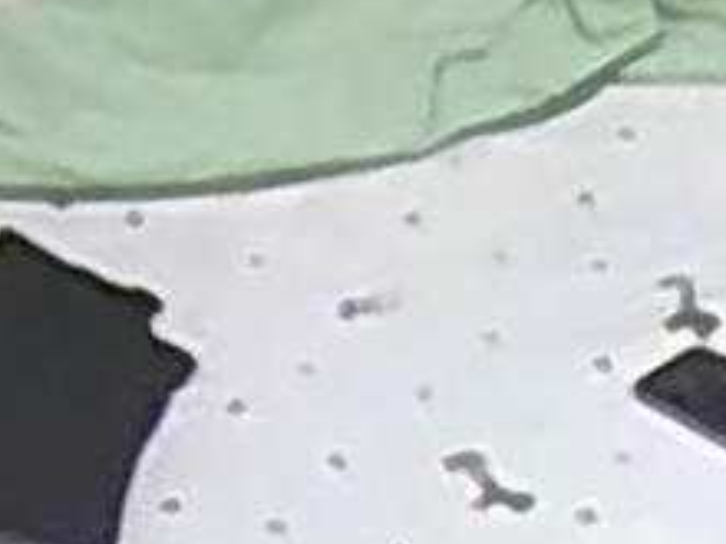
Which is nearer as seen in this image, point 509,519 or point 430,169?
point 509,519

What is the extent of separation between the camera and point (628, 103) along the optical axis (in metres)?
2.025

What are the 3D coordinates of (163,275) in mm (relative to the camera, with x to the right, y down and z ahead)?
(-157, 3, 1848)

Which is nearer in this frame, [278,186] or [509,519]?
[509,519]

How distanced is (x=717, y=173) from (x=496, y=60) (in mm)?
226

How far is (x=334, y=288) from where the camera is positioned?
181.5 cm

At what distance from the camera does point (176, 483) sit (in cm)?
163.9

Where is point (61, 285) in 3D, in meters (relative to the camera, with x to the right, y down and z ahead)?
(-0.234, 0.010, 1.816)

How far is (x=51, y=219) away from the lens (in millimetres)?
1891

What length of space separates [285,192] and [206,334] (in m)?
0.192

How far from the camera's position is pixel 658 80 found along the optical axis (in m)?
2.032

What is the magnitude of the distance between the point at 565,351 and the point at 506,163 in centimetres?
24.9

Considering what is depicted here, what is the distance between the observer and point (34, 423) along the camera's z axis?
1.654 meters

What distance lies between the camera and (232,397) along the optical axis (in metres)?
1.731

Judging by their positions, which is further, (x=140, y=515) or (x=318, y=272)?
(x=318, y=272)

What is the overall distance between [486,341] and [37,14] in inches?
20.72

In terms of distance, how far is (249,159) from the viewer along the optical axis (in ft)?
6.824

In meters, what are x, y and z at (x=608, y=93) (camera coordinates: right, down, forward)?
(0.208, -0.152, 2.036)

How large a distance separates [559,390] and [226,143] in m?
0.472

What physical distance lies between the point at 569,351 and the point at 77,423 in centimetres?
37.3

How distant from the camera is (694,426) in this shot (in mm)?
1722
